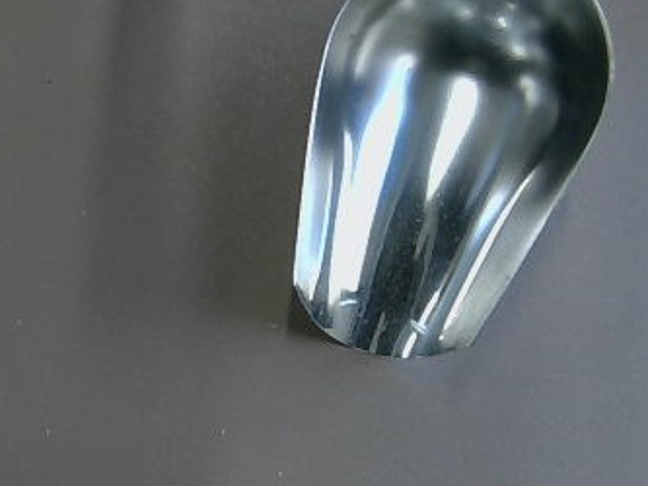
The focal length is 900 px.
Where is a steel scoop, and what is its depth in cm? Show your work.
Location: (446, 148)
Opposite edges: (318, 83), (594, 133)
Span in pixels = √((594 - 318)² + (133 - 83)²) = 280 px
Actual span ≈ 9.7 cm
Distance from the camera = focal length · actual span / span in pixels = 900 · 9.7 / 280 = 31.2 cm
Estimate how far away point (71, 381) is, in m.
0.347
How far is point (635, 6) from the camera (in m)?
0.347
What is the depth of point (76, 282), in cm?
35.1
